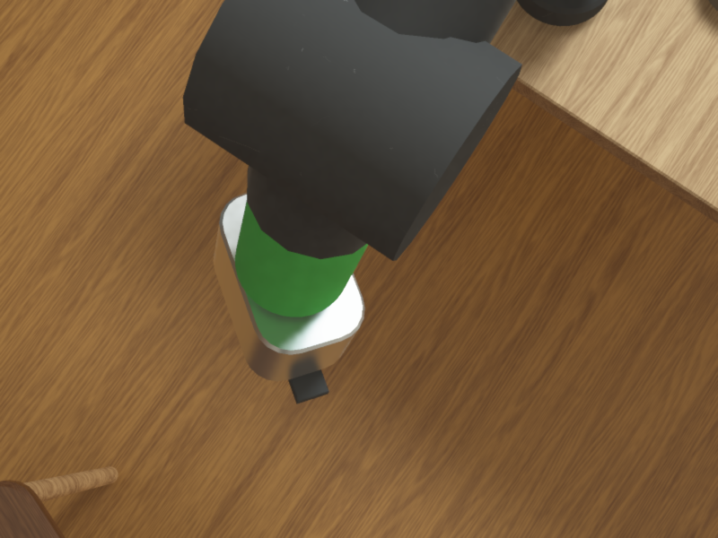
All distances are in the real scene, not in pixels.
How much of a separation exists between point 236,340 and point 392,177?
1363mm

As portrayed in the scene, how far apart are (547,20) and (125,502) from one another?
3.513 ft

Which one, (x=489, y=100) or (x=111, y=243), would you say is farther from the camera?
(x=111, y=243)

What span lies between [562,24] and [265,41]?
69.0 cm

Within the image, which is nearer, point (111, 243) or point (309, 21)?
point (309, 21)

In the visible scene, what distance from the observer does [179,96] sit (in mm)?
1686

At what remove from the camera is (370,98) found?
279 mm

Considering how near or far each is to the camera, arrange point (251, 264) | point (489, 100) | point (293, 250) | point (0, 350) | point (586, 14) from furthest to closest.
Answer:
point (0, 350) > point (586, 14) > point (251, 264) > point (293, 250) > point (489, 100)

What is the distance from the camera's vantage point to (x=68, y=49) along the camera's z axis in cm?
169.9

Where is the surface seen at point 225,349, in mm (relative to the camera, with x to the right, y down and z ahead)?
(-224, 135, 1618)

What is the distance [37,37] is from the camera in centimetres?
170.2

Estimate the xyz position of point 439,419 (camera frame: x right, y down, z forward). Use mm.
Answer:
(134, 251, 1601)

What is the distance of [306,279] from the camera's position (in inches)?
15.62

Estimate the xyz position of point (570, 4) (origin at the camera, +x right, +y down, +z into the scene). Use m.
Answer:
(0.196, -0.246, 0.890)

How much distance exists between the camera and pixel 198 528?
157.3 cm

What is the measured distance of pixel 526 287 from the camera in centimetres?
163.6

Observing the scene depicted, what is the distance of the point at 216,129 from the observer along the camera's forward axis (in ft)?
1.002

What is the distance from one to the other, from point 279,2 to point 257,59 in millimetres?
18

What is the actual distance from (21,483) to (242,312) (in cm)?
81.1

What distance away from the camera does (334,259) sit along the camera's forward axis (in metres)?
0.380

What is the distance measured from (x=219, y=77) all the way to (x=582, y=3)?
67.7 cm

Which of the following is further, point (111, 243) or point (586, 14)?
point (111, 243)

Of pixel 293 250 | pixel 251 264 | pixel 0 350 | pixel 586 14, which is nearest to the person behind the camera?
pixel 293 250
